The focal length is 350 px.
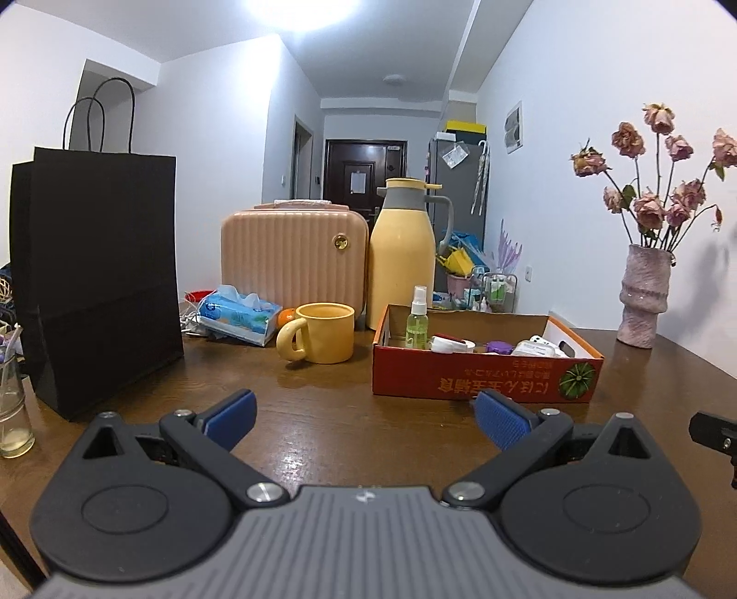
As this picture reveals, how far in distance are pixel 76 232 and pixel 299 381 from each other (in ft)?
1.184

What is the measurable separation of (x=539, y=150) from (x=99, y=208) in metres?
2.130

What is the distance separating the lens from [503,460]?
0.221 ft

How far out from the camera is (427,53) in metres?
2.750

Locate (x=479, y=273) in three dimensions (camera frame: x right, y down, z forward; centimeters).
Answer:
(81.9, -24.7, 241.9)

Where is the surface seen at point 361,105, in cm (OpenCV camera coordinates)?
(-7.2, -278.5, 420.1)

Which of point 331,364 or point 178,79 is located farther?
point 178,79

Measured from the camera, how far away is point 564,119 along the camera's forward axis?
4.472 feet

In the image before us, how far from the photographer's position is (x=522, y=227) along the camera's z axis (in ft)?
6.831

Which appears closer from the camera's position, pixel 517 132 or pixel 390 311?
pixel 390 311

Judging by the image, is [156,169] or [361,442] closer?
[361,442]

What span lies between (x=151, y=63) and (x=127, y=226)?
11.818ft

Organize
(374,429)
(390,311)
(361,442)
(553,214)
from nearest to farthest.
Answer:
(361,442) < (374,429) < (390,311) < (553,214)

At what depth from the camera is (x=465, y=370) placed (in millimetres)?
417

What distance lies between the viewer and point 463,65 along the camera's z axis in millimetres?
2644

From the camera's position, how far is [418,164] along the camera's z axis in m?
4.437

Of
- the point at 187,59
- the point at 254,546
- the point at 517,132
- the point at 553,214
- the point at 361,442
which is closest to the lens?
the point at 254,546

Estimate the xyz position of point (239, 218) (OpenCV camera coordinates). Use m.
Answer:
(-0.255, -0.178, 0.644)

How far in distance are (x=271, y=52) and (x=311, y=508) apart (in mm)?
3390

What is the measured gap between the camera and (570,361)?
396 mm

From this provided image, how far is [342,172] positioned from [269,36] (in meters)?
2.383

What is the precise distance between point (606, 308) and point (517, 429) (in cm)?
134.5

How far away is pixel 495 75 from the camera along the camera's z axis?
2.438 metres
